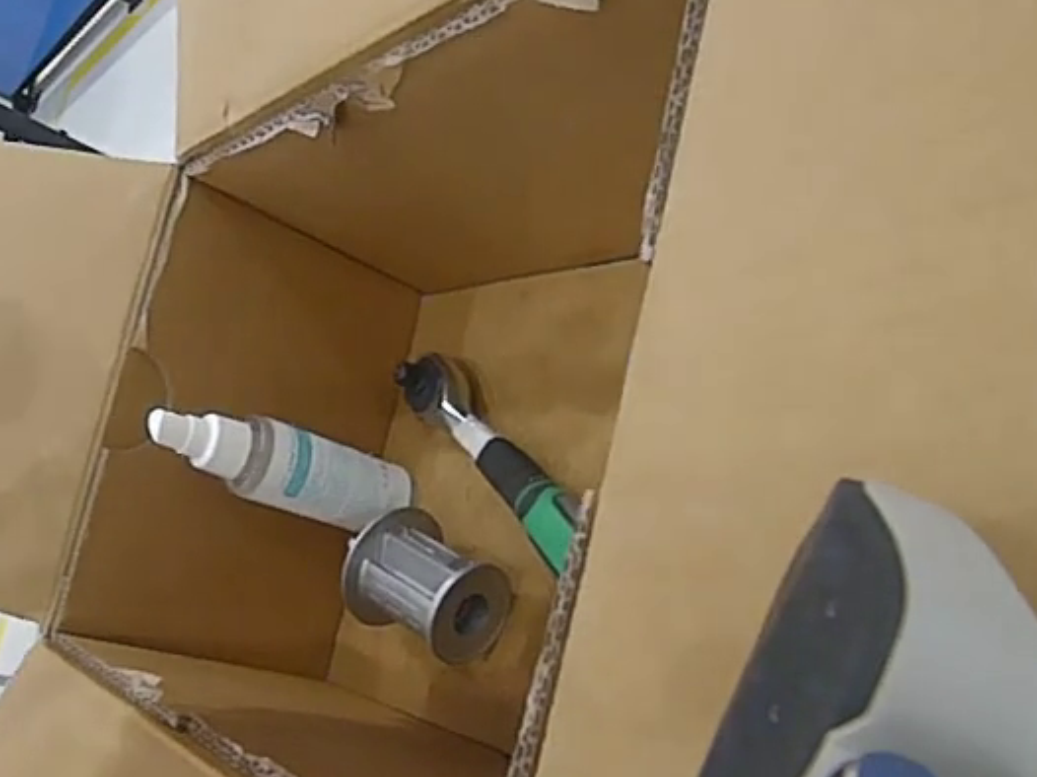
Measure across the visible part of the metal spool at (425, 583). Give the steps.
Actual size ≈ 7.5 cm
Edges: (349, 545), (504, 623)
Size in pixels = √((504 - 349)² + (623 - 545)²) = 174 px
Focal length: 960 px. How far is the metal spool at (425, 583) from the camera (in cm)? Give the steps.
Distance = focal length · actual size / size in pixels = 960 · 7.5 / 174 = 41.4 cm
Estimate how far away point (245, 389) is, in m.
0.458
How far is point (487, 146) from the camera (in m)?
0.341
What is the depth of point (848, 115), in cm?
16.6
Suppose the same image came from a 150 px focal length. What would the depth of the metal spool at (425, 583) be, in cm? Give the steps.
Distance = focal length · actual size / size in pixels = 150 · 7.5 / 174 = 6.5 cm
